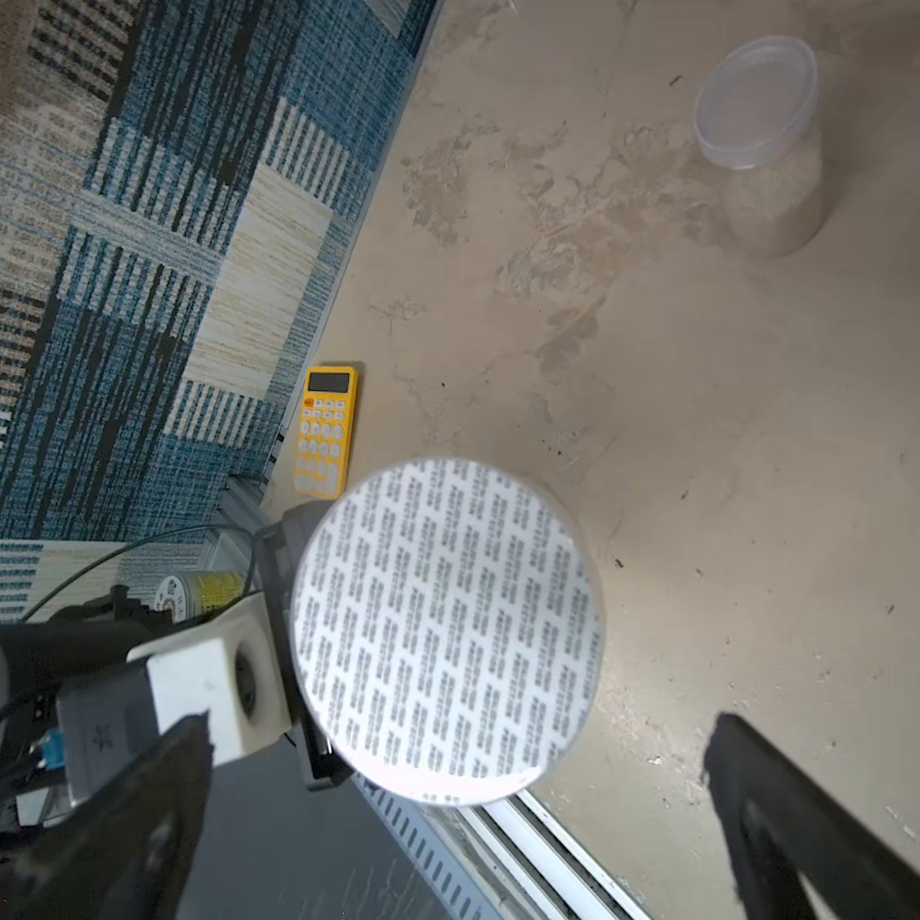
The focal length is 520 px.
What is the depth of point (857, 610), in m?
0.297
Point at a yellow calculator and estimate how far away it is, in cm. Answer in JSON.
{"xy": [327, 404], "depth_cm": 58.9}
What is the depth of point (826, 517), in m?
0.312
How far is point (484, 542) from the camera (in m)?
0.131
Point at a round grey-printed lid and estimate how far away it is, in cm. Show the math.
Position in the image: (445, 630)
Endpoints: (292, 623), (601, 639)
Size in pixels = sqrt((601 - 292)^2 + (639 - 623)^2) = 309 px
Real size ≈ 8.1 cm
Depth = focal length * real size / size in pixels = 520 * 8.1 / 309 = 13.6 cm
